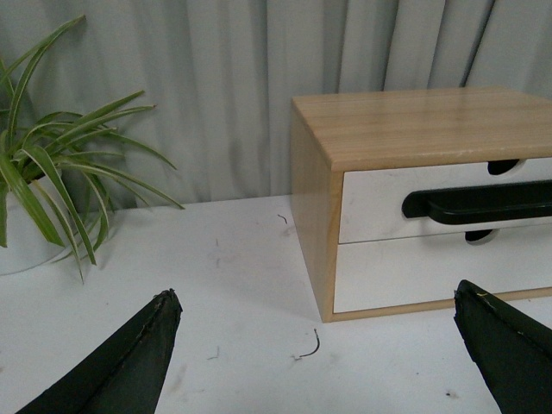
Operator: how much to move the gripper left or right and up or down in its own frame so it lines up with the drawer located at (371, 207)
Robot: 8.3 centimeters right / 9.2 centimeters down
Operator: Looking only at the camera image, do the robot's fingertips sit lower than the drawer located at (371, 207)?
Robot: yes
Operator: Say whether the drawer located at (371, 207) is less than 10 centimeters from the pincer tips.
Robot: no
